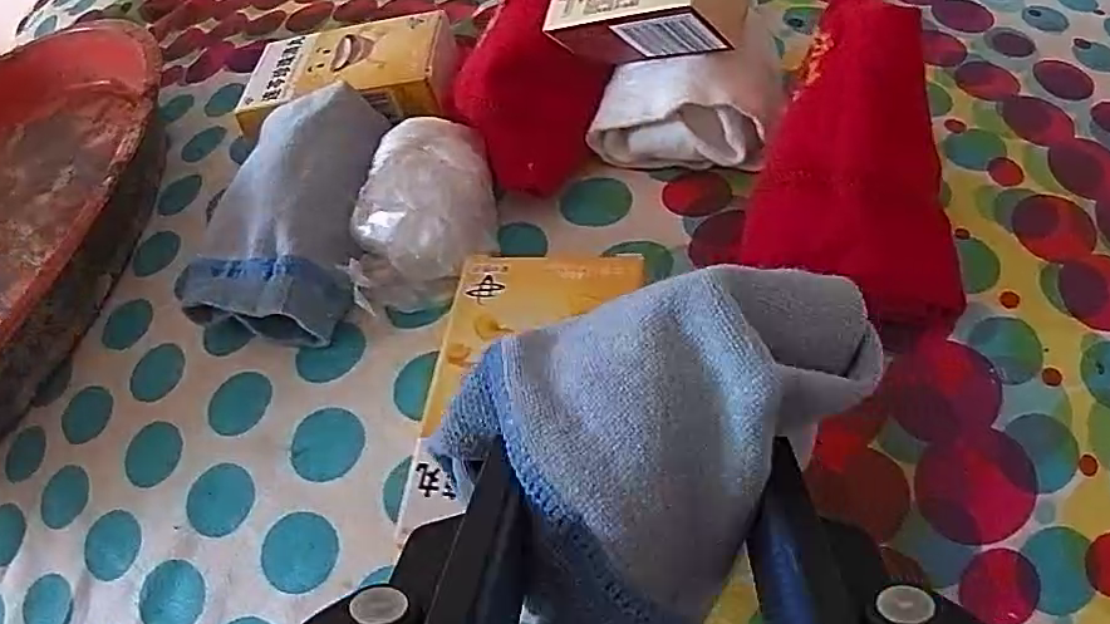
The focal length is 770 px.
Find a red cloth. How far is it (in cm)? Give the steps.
Position in the image: (526, 92)
Edges: (480, 39), (596, 110)
Size in pixels = √((596 - 480)² + (110 - 39)²) = 136 px
True size ≈ 4.8 cm
Depth = focal length × true size / size in pixels = 770 × 4.8 / 136 = 27.2 cm
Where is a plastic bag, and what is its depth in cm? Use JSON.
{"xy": [422, 217], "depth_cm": 22.4}
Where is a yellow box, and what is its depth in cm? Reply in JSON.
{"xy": [401, 64], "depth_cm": 28.3}
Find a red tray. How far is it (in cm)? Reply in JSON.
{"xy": [30, 172], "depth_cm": 32.6}
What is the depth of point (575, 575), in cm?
9.6
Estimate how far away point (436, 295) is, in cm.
23.4
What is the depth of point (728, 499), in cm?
9.8
